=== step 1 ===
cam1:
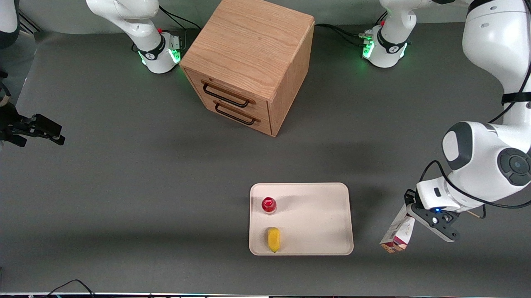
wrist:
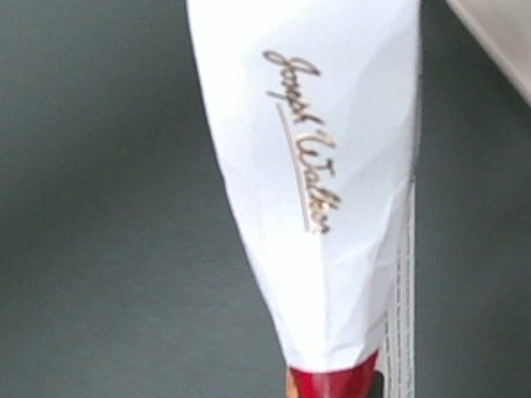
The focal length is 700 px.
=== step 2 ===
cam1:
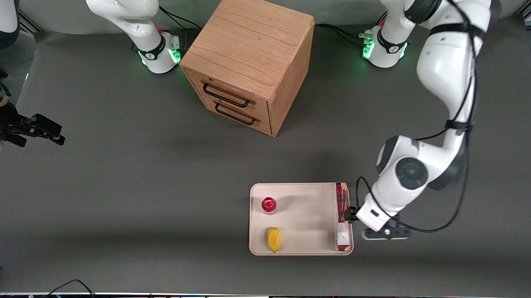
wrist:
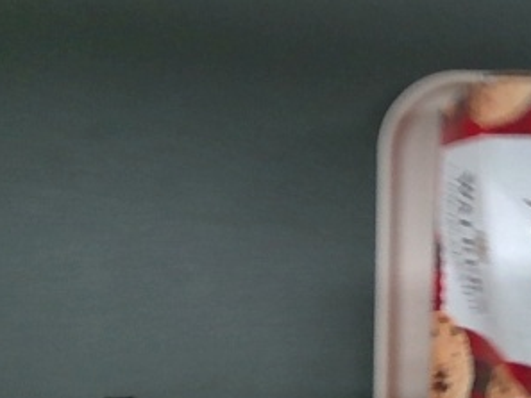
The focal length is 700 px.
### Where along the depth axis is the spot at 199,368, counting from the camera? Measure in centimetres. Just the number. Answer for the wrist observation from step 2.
31.1

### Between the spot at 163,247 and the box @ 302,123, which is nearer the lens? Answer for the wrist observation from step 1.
box @ 302,123

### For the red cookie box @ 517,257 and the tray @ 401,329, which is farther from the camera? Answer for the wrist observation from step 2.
tray

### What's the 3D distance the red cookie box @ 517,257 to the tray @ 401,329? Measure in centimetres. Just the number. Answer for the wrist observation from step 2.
10.9

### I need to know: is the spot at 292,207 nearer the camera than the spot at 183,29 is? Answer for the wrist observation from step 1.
yes

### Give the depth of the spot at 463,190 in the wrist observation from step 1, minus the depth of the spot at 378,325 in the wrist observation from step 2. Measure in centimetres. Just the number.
5.3

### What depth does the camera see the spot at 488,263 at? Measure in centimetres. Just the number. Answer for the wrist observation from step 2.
20.5

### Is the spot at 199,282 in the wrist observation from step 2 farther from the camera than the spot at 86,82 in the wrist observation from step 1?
no

